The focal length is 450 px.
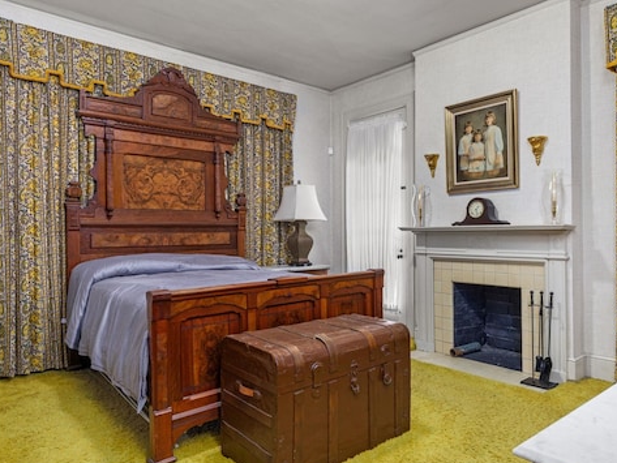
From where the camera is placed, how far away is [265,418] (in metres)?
1.84

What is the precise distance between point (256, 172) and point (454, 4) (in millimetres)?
2404

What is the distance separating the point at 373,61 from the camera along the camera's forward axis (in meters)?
4.42

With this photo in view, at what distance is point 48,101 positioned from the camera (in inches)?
143

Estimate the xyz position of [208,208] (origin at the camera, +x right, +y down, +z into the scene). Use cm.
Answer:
(-94, -22, 436)

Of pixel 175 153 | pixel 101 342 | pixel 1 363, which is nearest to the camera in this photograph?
pixel 101 342

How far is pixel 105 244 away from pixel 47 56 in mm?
1481

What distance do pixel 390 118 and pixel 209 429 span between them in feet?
11.2

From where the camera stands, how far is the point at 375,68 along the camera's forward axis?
15.0 ft

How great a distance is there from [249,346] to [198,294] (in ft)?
1.24

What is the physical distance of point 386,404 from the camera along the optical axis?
85.1 inches

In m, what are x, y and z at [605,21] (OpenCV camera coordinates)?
(2.04, -1.45, 2.89)

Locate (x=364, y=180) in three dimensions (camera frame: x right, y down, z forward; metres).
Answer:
(0.63, -0.56, 4.87)

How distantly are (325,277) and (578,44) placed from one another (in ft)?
8.27

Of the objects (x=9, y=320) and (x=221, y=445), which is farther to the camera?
(x=9, y=320)

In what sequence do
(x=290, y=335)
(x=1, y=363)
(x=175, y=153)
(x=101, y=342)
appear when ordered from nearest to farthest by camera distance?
(x=290, y=335) → (x=101, y=342) → (x=1, y=363) → (x=175, y=153)

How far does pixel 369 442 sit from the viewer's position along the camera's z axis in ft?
6.87

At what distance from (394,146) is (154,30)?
2.40 metres

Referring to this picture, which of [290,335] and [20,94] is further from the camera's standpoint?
[20,94]

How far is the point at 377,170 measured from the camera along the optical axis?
4.71m

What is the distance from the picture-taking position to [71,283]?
3542 mm

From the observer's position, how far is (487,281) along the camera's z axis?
3.48m
